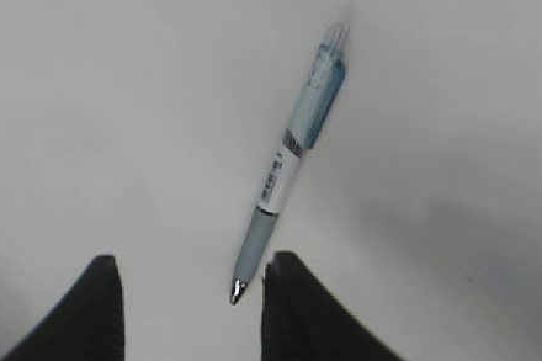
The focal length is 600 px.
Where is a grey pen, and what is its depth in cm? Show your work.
Location: (328, 72)
Edges: (232, 303), (346, 25)
Apparent size = √((346 − 232)² + (303 − 25)²) = 300 px
Physical size ≈ 15.0 cm
Distance = focal length × physical size ÷ apparent size = 600 × 15.0 ÷ 300 = 30.0 cm
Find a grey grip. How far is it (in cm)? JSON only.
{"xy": [261, 223], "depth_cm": 29.5}
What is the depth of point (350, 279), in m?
0.301
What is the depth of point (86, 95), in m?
0.317
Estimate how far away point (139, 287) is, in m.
0.335
